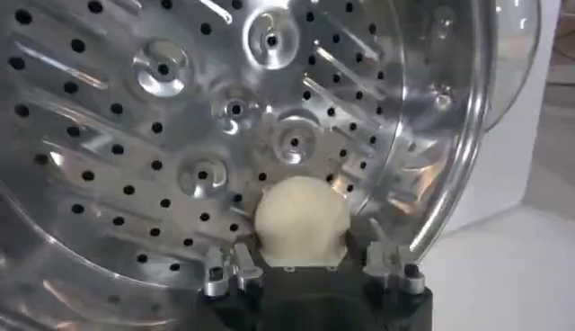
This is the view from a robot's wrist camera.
What's the spatial distance between the spot at pixel (x=203, y=171) and the spot at pixel (x=175, y=254)?
(A) 0.033 metres
(B) 0.069 metres
=> (B)
What's the spatial distance between the spot at pixel (x=157, y=297) and the spot at pixel (x=266, y=71)?
(A) 0.184 metres
(B) 0.042 metres
(C) 0.068 metres
(D) 0.112 metres
=> (A)
What's the spatial distance between the spot at pixel (x=345, y=64) and the spot at pixel (x=537, y=111)?
(A) 0.875 metres
(B) 0.538 metres
=> (B)
Which lies at the greater depth: the spot at pixel (x=485, y=289) or the spot at pixel (x=345, y=64)?
(A) the spot at pixel (x=485, y=289)
(B) the spot at pixel (x=345, y=64)
=> (A)
How do the spot at pixel (x=537, y=111) and the spot at pixel (x=157, y=297) compare, which is closer to the camera?
(A) the spot at pixel (x=157, y=297)
(B) the spot at pixel (x=537, y=111)
=> (A)
For this image, determine the depth of the spot at pixel (x=203, y=171).
(A) 0.330 metres
(B) 0.508 metres
(C) 0.215 metres
(D) 0.781 metres
=> (C)
